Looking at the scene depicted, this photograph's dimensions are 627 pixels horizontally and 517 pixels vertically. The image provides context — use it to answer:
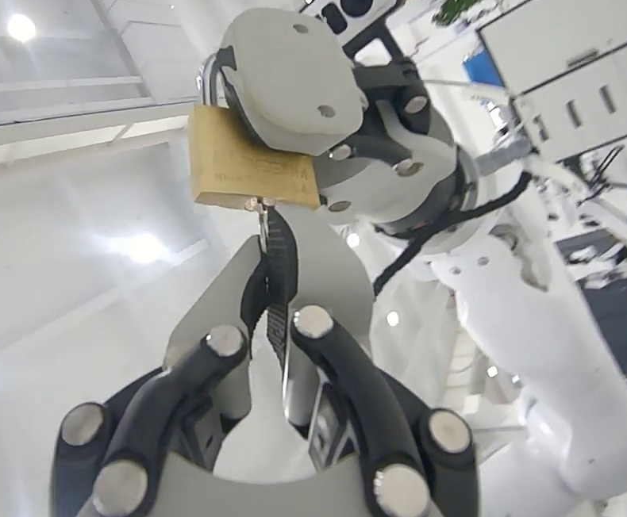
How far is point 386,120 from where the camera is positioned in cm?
15.7

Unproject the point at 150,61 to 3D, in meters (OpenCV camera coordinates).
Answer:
(-1.824, -2.278, 3.931)

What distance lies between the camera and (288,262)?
0.312ft

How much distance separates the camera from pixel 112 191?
3.512 meters

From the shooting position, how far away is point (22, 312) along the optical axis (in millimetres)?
2858

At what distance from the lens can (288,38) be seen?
0.441ft

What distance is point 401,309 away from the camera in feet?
18.780

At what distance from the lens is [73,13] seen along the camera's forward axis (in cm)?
367.8

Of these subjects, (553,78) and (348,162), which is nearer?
(348,162)

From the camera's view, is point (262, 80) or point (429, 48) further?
point (429, 48)

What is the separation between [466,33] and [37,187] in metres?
6.115

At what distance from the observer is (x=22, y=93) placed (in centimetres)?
316.0

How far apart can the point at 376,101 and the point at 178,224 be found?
4.045m

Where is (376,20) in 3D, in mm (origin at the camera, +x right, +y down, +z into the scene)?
(37, -134, 210)

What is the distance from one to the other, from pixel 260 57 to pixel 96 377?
12.255ft

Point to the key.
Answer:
(263, 216)

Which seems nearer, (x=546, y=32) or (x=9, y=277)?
(x=546, y=32)

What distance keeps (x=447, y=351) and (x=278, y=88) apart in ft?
21.056
